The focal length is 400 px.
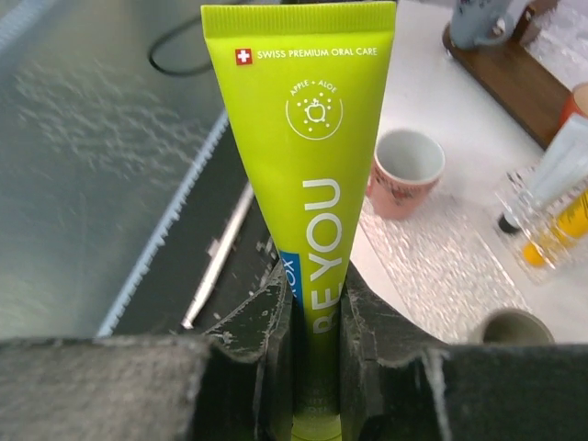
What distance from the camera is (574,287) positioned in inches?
15.67

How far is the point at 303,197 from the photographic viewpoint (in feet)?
0.319

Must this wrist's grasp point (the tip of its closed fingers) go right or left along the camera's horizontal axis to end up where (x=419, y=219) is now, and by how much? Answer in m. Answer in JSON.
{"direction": "right", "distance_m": 0.133}

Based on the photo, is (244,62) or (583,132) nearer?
(244,62)

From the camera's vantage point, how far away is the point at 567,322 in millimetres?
380

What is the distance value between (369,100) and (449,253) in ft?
1.190

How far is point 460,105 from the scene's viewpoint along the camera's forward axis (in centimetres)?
52.9

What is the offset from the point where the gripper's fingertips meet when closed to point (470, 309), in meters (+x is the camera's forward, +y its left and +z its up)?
(0.238, -0.169, -0.073)

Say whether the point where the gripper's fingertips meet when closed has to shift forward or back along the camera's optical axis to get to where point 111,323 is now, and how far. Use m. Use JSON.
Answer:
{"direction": "forward", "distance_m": 0.230}

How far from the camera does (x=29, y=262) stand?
41.2 centimetres

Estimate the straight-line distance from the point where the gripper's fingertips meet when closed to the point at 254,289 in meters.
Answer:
0.259

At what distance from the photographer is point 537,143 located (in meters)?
0.495

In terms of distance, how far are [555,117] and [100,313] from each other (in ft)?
1.891

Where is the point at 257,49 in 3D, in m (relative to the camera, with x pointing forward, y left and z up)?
(0.087, 0.008, 0.037)

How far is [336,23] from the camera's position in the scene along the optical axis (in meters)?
0.087

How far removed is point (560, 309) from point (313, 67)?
1.383 feet

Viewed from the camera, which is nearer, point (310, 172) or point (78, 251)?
point (310, 172)

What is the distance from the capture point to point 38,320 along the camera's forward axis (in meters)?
0.383

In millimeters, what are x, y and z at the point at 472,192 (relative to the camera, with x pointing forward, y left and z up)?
(457, -213, 34)

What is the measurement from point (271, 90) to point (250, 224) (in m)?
0.351

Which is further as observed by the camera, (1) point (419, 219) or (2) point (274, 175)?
(1) point (419, 219)

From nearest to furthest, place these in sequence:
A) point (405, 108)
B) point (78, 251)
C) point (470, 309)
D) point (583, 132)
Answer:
point (583, 132), point (470, 309), point (78, 251), point (405, 108)

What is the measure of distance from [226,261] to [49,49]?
16.60 inches

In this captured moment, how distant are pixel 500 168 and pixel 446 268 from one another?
16.4cm

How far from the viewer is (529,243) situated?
408 mm

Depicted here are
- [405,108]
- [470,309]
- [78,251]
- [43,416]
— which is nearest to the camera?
[43,416]

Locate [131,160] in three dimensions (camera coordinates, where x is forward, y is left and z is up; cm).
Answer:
(47.4, 18.7, 7.0)
